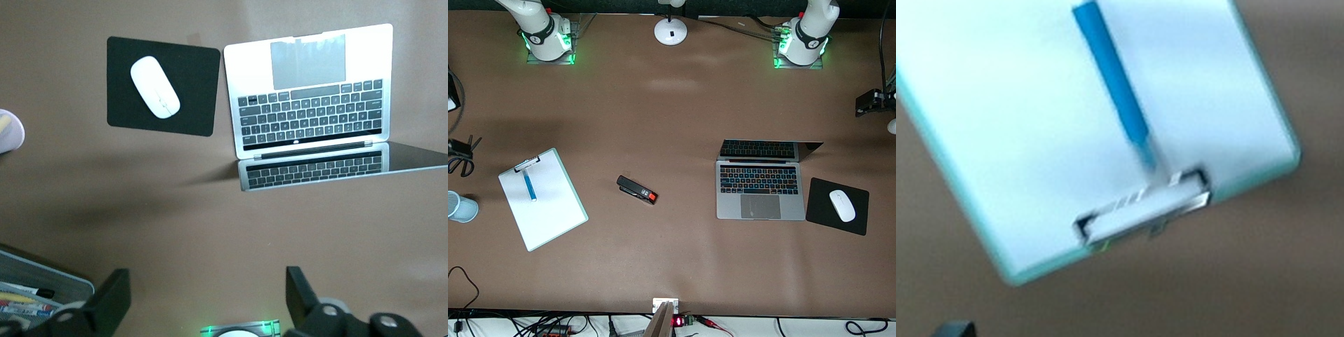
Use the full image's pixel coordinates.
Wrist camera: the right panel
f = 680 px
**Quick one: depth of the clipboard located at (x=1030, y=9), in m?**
It's 0.431 m away.

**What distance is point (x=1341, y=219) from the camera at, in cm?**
Looks like 44.9 cm.

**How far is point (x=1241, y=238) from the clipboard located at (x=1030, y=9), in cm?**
Approximately 20.6 cm.

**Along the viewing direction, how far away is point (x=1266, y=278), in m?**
The depth is 0.471 m.

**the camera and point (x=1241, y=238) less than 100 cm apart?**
Yes.

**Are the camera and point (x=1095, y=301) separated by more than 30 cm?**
Yes.

